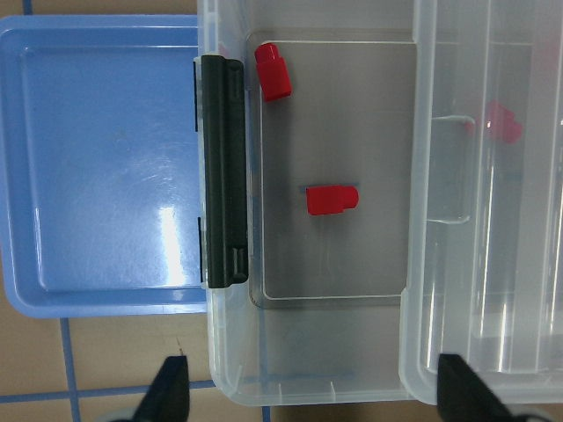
| the surface at (x=261, y=185) z distance from camera | 487 mm |
| the surface at (x=157, y=393) z-depth | 117 mm |
| sensor-to-surface at (x=185, y=36) distance | 454 mm |
| d(the surface at (x=171, y=145), the surface at (x=349, y=214)) | 229 mm |
| distance from camera to the surface at (x=264, y=331) | 506 mm |
| the surface at (x=126, y=288) depth | 494 mm |
